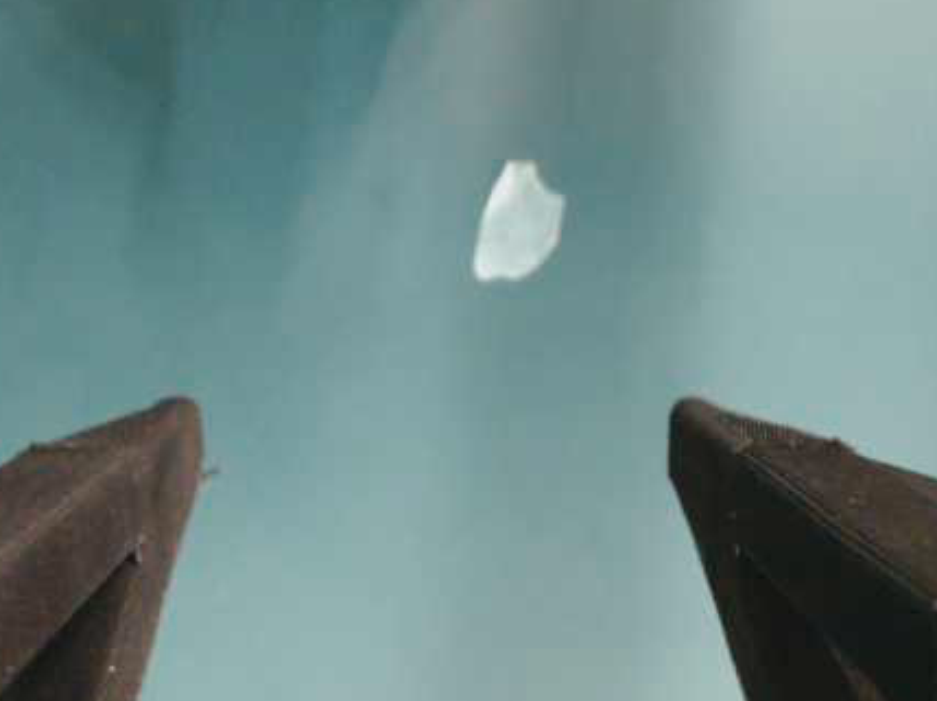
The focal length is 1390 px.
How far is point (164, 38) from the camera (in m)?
0.205
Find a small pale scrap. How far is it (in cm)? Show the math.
Location: (518, 236)
Endpoints: (510, 280), (533, 162)
Span in pixels = sqrt((533 - 510)^2 + (280 - 162)^2) = 120 px
Physical span ≈ 1.8 cm
Depth = focal length * physical span / span in pixels = 1390 * 1.8 / 120 = 20.9 cm
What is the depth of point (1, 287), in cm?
20.3
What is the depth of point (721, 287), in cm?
21.2
